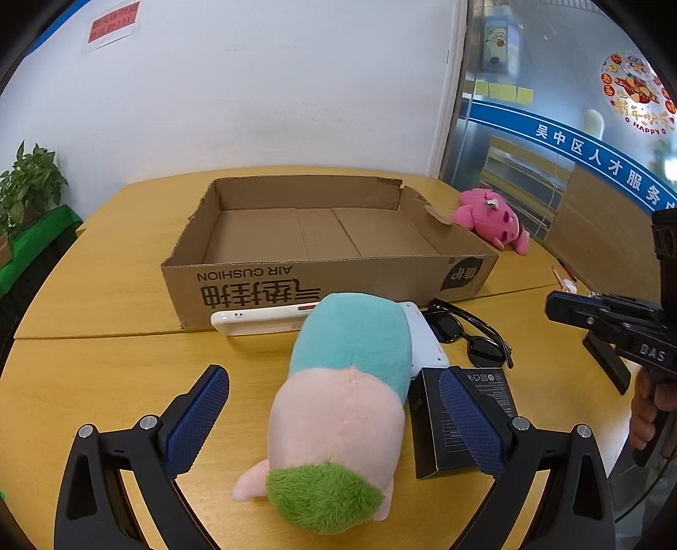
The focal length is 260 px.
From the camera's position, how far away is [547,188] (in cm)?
63.0

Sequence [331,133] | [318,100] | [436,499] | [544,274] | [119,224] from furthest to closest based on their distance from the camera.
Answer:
1. [331,133]
2. [318,100]
3. [544,274]
4. [119,224]
5. [436,499]

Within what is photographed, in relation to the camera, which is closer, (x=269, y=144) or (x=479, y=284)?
(x=479, y=284)

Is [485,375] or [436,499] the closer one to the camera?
[436,499]

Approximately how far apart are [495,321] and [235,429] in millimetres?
384

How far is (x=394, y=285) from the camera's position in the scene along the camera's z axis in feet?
1.006

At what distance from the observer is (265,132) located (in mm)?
812

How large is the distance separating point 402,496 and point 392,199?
60.2cm

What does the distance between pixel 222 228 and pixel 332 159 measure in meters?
0.686

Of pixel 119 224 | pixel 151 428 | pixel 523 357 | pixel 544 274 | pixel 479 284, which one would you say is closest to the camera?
pixel 151 428

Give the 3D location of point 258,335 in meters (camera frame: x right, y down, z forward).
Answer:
(-0.087, 0.049, 0.286)

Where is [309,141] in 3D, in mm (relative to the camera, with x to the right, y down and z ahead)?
(-96, -582, 884)

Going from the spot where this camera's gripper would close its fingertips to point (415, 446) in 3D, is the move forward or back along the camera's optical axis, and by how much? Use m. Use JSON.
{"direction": "forward", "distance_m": 0.067}

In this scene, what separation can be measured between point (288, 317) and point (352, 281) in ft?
0.260

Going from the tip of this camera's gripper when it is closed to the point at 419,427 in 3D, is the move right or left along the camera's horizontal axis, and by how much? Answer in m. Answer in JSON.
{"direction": "right", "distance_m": 0.075}

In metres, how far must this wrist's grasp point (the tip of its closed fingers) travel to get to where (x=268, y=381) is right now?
0.141

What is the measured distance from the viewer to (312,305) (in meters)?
0.277

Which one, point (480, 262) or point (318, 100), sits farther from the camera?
point (318, 100)

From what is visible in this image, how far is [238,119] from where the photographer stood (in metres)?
0.747

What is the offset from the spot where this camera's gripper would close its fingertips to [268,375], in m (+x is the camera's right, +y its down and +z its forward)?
(-0.067, 0.050, 0.118)

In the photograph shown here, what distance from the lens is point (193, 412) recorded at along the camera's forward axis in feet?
0.251

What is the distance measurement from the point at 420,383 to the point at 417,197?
443 millimetres

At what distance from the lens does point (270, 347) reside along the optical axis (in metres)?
0.276

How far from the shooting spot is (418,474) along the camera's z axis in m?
0.177

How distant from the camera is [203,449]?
17.6cm

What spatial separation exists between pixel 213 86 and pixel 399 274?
0.928 m

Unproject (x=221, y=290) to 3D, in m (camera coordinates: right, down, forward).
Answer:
(-0.115, -0.002, 0.247)
